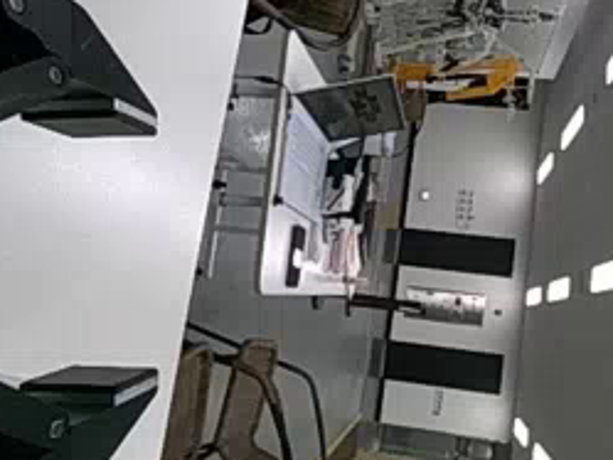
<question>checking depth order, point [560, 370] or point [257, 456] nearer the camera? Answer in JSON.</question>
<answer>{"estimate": "point [257, 456]"}</answer>
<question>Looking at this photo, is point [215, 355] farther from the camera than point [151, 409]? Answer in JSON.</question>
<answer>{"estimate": true}</answer>
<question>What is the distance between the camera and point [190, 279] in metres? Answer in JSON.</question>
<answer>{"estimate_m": 0.63}</answer>
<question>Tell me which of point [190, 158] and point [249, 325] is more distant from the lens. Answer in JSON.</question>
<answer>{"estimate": "point [249, 325]"}</answer>
